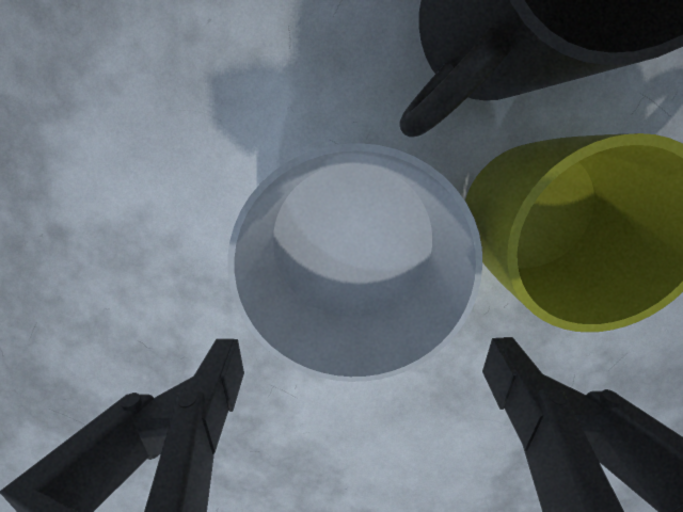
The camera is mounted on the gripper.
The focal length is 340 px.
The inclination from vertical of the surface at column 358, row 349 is 9°.
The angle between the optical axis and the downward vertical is 18°.
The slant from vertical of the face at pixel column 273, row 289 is 9°.
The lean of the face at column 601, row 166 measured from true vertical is 5°.
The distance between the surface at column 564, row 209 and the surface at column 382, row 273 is 10.8 cm.
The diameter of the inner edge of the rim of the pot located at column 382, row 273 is 10.7 cm.
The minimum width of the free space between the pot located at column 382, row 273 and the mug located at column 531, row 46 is 0.7 cm.
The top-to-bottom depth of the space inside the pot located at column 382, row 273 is 4.8 cm.
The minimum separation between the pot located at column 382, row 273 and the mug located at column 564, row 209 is 0.6 cm.
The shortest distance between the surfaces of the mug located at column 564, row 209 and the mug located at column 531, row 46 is 2.2 cm.
